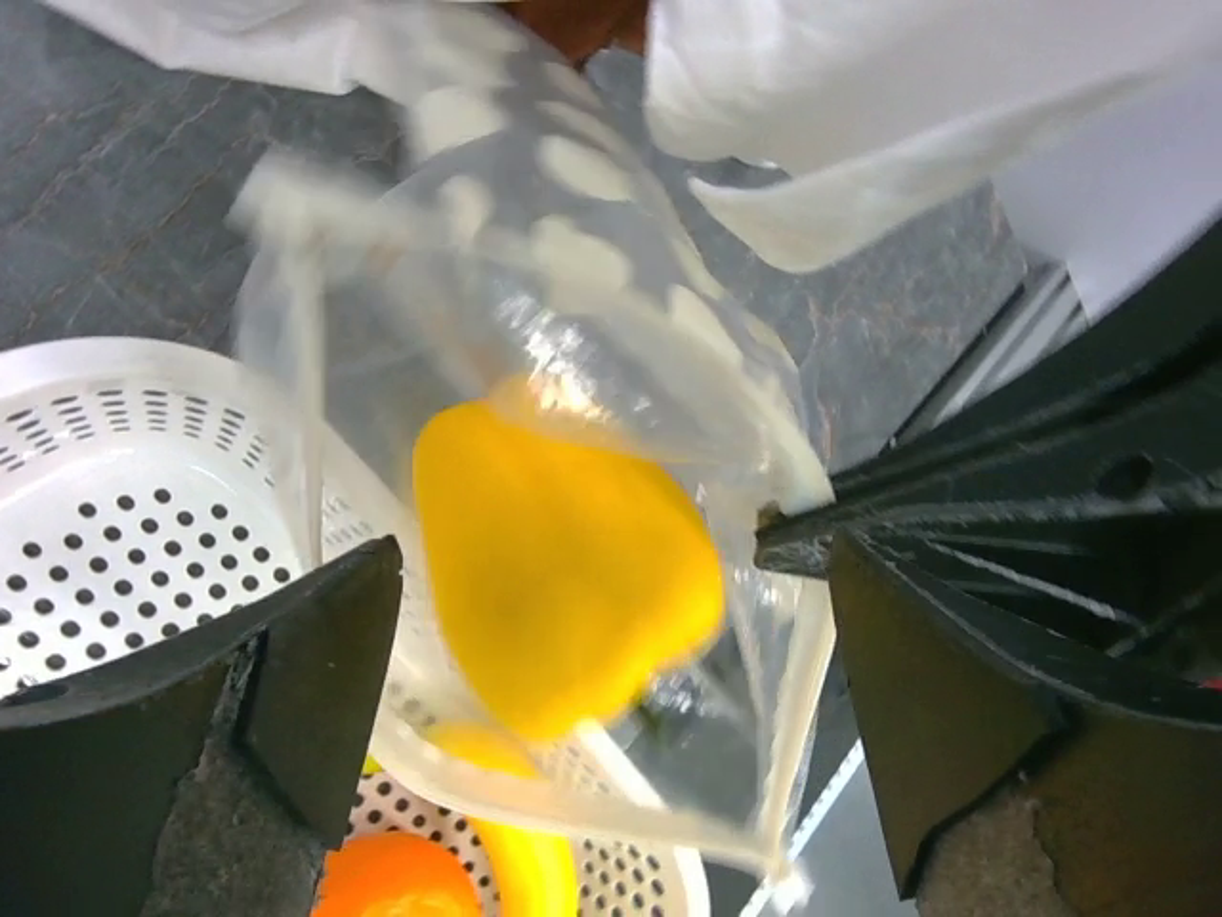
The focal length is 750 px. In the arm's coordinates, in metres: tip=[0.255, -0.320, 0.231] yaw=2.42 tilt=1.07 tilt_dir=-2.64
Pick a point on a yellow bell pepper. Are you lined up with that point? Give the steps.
Yellow bell pepper: pixel (575, 572)
Where the gripper would land if lowered vertically: (546, 551)
Gap right in the image ≈ 0.006 m
Gap up in the image ≈ -0.005 m
Image right, in the arm's axes = (cos(yaw), sin(yaw)) = (cos(2.42), sin(2.42)) = (-0.751, 0.661)
Image up, in the arm's axes = (-sin(yaw), cos(yaw)) = (-0.661, -0.751)
Move = gap right * image right + gap up * image up = 0.006 * (-0.751, 0.661) + (-0.005) * (-0.661, -0.751) = (-0.001, 0.008) m
Goal = tip + move = (0.255, -0.320) + (-0.001, 0.008) = (0.254, -0.312) m
Length of the move = sqrt((-0.001)^2 + 0.008^2) = 0.008 m
Lined up (within 0.02 m)? 0.008 < 0.02, so yes
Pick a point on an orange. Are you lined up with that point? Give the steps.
Orange: pixel (392, 874)
Where the gripper would land if lowered vertically: (546, 551)
Gap right in the image ≈ 0.001 m
Gap up in the image ≈ -0.127 m
Image right, in the arm's axes = (cos(yaw), sin(yaw)) = (cos(2.42), sin(2.42)) = (-0.751, 0.661)
Image up, in the arm's axes = (-sin(yaw), cos(yaw)) = (-0.661, -0.751)
Move = gap right * image right + gap up * image up = 0.001 * (-0.751, 0.661) + (-0.127) * (-0.661, -0.751) = (0.083, 0.096) m
Goal = tip + move = (0.255, -0.320) + (0.083, 0.096) = (0.338, -0.224) m
Length of the move = sqrt(0.083^2 + 0.096^2) = 0.127 m
Lined up (within 0.02 m)? 0.127 >= 0.02, so no
